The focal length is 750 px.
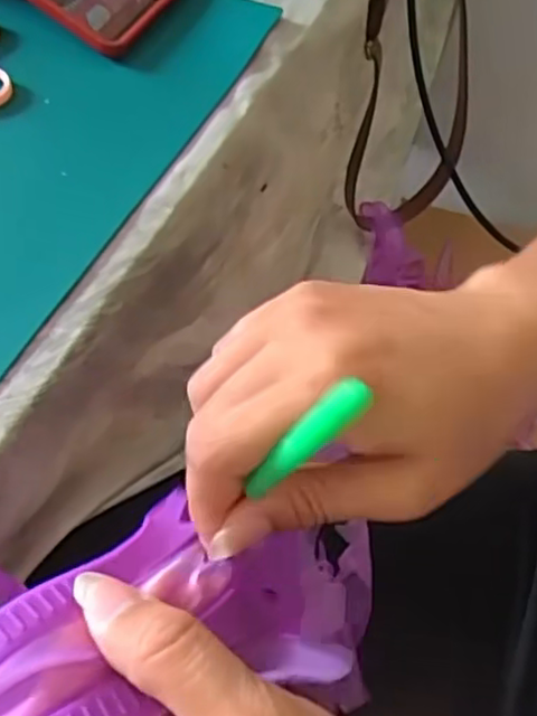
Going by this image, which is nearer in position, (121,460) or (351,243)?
(121,460)

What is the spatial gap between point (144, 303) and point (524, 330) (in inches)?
7.41

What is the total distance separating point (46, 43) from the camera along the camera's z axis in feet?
1.306

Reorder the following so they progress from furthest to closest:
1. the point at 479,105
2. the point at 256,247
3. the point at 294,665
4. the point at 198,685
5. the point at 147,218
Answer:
the point at 479,105, the point at 256,247, the point at 147,218, the point at 294,665, the point at 198,685

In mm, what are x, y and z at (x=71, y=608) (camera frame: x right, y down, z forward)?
(-52, 66, 202)

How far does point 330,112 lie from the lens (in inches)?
18.42

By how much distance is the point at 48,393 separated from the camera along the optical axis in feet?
1.047

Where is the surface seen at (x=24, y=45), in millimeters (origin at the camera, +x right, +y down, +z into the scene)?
(-133, -171, 401)

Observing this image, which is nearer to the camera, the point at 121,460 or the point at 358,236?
the point at 121,460

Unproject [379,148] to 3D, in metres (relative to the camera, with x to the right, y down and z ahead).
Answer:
(0.119, -0.225, 0.793)

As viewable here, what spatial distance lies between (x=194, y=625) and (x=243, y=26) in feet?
1.121

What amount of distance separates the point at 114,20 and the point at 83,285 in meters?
0.163

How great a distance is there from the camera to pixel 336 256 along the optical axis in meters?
0.756

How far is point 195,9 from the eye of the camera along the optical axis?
422 mm

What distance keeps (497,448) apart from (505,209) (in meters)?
0.813

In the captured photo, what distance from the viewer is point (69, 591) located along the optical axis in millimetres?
206

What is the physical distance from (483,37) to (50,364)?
28.24 inches

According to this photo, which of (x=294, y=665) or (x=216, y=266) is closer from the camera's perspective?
(x=294, y=665)

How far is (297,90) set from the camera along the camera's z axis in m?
0.428

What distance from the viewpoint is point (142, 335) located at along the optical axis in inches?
15.25

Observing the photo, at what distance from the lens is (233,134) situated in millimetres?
381

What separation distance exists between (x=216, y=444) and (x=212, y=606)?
0.162ft

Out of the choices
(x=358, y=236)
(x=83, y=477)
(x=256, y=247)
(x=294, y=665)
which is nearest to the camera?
(x=294, y=665)
